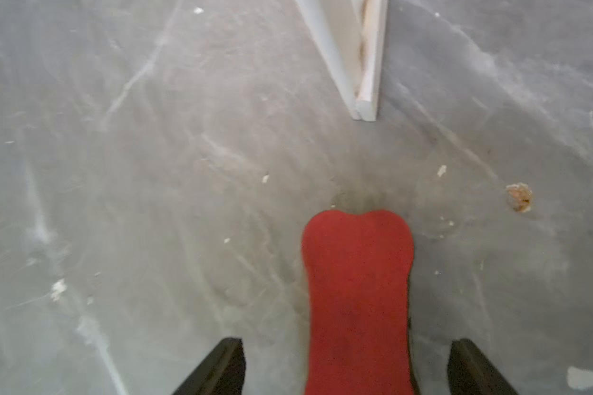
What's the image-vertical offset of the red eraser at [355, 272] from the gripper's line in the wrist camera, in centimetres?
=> up: 1 centimeter
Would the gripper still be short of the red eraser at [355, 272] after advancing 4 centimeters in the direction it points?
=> nope
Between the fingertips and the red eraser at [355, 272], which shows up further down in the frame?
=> the fingertips
